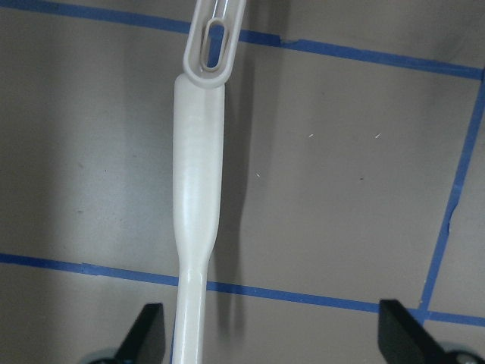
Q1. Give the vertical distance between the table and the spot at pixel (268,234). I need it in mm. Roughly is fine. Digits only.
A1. 0

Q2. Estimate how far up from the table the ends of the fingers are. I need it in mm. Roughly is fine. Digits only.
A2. 181

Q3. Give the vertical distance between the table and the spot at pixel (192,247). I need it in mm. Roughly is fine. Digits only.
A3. 60

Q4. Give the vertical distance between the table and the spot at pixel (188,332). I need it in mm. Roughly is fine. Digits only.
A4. 68

